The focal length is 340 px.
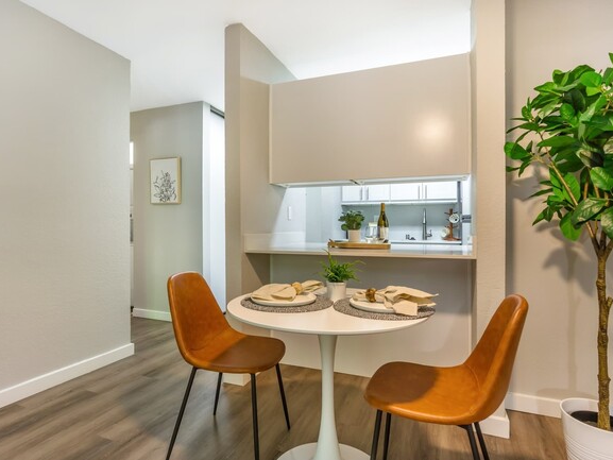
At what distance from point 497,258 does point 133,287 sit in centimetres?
405

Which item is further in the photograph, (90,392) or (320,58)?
(320,58)

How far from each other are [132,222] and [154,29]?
8.22 feet

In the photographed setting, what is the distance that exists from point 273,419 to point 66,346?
5.46 ft

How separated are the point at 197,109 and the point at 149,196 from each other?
3.95 feet

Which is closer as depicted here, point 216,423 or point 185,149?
point 216,423

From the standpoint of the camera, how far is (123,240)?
2.97m

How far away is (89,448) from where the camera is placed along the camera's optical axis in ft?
5.65

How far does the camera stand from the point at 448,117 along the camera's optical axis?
2.24 meters

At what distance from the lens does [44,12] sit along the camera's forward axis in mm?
2316

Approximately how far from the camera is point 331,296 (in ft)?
5.26

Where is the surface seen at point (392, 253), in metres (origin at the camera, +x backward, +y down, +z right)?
(-2.12, 0.14, 0.53)

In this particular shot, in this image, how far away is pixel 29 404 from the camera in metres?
2.14

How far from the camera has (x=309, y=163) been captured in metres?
2.63

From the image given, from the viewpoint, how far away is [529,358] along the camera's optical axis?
6.91 feet

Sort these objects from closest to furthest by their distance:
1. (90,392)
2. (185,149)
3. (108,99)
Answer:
(90,392) → (108,99) → (185,149)

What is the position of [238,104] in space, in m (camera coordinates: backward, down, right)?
(-2.44, -0.90, -0.49)

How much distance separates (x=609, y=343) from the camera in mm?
1961

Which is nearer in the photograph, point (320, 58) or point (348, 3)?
point (348, 3)

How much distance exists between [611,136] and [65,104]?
327 centimetres

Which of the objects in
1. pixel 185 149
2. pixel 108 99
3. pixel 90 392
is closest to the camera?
pixel 90 392

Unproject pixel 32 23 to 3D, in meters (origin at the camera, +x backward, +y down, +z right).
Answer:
(-2.27, -1.38, -1.83)

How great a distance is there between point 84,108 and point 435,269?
288 cm
